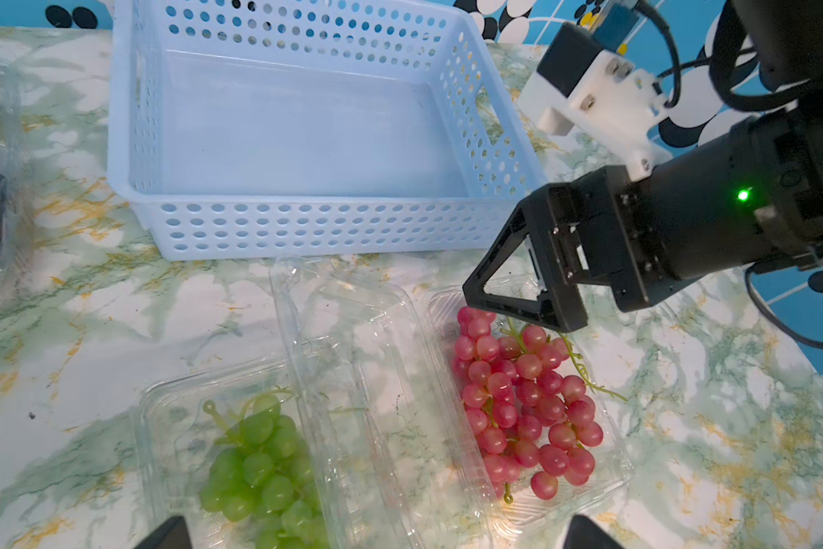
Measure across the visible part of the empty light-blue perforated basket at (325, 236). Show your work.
Real size ≈ 34.2 cm
Edges: (109, 129), (523, 129)
Size in pixels = 523 − 109 = 414 px
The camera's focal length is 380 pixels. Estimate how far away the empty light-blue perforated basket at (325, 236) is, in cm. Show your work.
Distance from the camera = focal length × real size ÷ size in pixels = 380 × 34.2 ÷ 414 = 31.4 cm
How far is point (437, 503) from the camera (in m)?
0.291
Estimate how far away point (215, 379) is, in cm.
28.2
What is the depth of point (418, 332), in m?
0.346
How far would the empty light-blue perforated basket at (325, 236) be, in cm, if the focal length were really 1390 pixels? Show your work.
Distance from the camera = focal length × real size ÷ size in pixels = 1390 × 34.2 ÷ 414 = 114.8 cm
